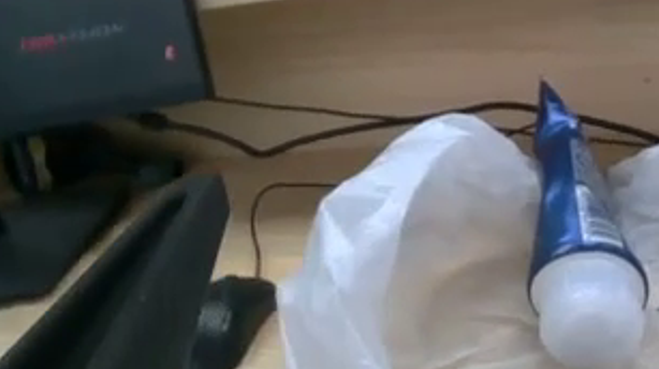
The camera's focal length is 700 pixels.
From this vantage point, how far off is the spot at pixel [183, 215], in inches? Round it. ~4in
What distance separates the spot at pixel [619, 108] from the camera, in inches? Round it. ~21in
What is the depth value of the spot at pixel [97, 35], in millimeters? ~530mm
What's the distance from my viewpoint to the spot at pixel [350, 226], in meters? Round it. ~0.28m
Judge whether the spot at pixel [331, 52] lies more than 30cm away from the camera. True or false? true
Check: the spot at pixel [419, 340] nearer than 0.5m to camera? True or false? true
